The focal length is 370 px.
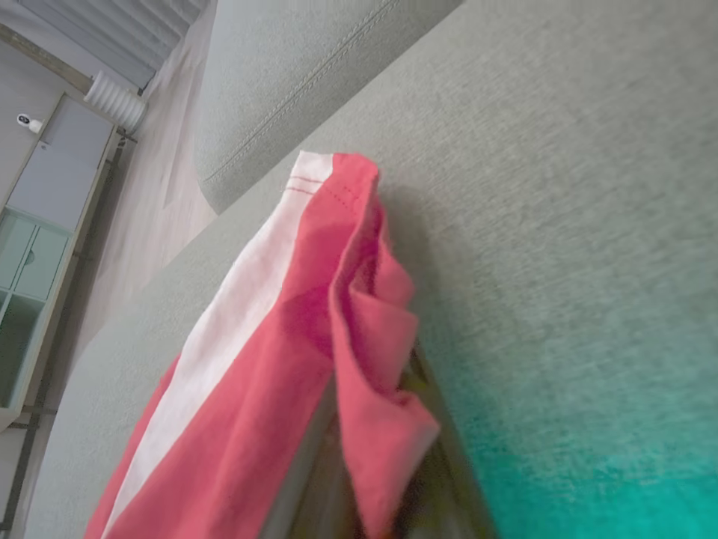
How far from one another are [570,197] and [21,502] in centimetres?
247.0

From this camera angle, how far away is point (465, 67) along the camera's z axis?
155 mm

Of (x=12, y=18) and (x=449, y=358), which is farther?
(x=12, y=18)

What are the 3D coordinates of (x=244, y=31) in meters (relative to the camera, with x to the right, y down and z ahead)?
(-0.134, -0.280, 0.460)

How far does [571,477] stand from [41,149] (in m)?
2.932

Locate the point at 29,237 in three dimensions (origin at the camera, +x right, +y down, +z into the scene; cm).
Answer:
(-169.1, -16.3, 194.3)

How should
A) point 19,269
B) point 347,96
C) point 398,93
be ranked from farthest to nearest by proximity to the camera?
point 19,269, point 347,96, point 398,93

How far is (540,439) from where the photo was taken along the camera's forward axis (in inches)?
3.06

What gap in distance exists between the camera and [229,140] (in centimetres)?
43.4

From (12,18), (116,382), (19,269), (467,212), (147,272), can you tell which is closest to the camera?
(467,212)

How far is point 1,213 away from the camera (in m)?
1.891

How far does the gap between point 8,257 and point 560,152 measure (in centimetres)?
247.3

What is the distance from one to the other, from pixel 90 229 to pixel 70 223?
0.527m

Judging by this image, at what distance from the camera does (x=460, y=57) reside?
163mm

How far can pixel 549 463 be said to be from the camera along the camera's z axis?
0.075 metres

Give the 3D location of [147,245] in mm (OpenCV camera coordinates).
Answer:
(-933, -102, 1683)

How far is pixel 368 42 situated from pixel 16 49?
3.550 metres

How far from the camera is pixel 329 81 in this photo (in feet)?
1.207

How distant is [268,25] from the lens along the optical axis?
1.378 ft

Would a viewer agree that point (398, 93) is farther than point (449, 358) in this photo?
Yes

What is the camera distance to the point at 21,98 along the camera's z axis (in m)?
2.557

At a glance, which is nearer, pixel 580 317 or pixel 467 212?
pixel 580 317

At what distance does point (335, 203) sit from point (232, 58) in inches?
16.83
